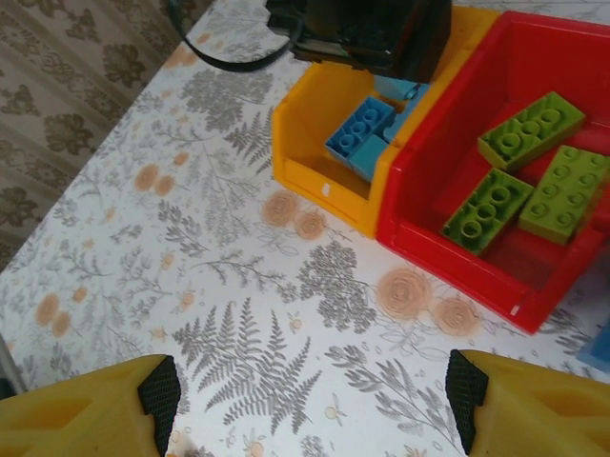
the red bin at (429, 162) depth estimate	25.8 centimeters
distance from camera to the point at (355, 90)	35.4 centimeters
closer: the point at (238, 117) or the point at (545, 186)	the point at (545, 186)
extra camera distance the point at (97, 266) compared to the point at (163, 379)	36.4 centimeters
the point at (540, 220) depth from viewpoint	24.8 centimeters
the point at (556, 200) camera range	24.9 centimeters
